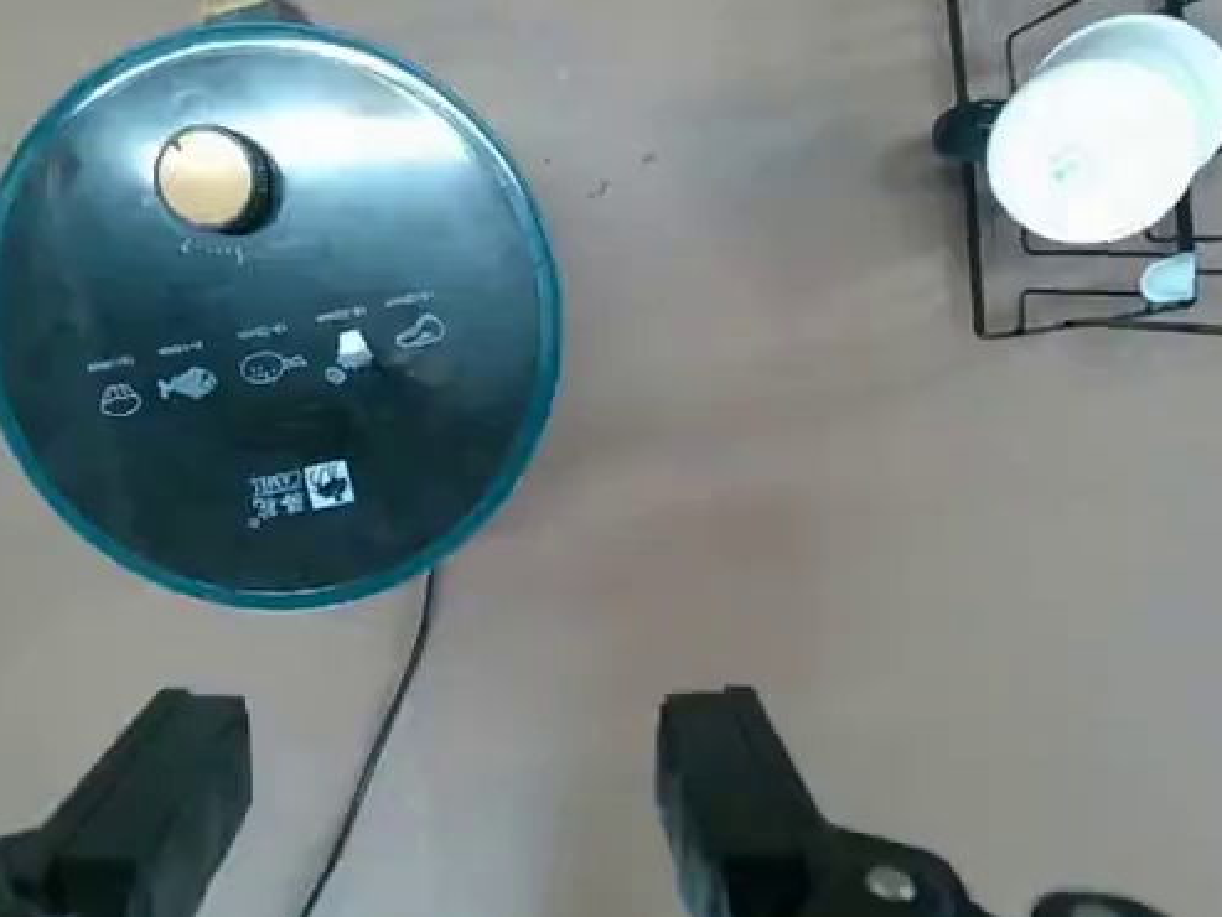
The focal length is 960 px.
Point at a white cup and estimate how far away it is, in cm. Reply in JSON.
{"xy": [1104, 135], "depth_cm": 43.7}
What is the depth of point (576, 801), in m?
0.652
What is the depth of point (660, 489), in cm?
61.7
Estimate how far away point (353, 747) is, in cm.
64.7
